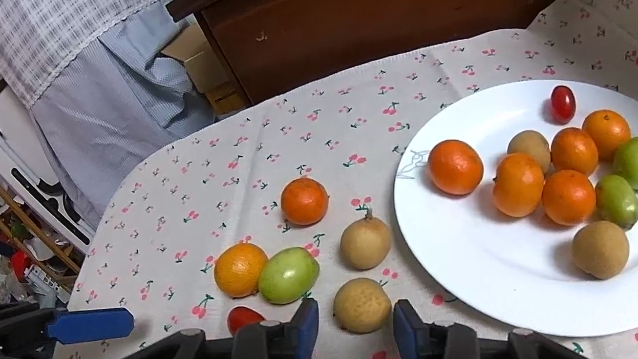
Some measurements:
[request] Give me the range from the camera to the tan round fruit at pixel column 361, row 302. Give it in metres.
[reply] 0.169 m
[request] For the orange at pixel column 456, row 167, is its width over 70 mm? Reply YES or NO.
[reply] NO
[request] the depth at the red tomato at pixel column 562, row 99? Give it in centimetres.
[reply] 21.5 cm
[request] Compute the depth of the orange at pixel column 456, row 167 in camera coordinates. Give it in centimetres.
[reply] 19.4 cm
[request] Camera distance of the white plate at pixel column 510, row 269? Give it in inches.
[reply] 6.5 in
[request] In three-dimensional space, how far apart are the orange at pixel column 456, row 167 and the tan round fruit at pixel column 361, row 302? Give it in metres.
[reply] 0.090 m
